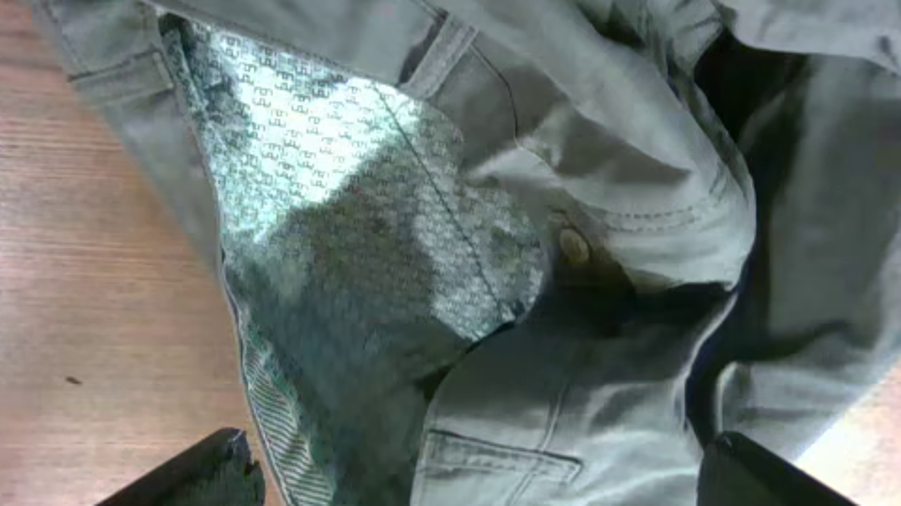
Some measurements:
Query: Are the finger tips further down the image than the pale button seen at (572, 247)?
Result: yes
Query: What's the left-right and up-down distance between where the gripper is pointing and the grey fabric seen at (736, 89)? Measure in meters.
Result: right 0.088 m; up 0.031 m
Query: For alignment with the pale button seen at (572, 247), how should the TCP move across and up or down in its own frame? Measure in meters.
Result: right 0.034 m; down 0.025 m
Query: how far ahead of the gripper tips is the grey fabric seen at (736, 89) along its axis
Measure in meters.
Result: 0.142 m
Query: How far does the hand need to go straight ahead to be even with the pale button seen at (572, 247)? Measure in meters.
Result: 0.130 m
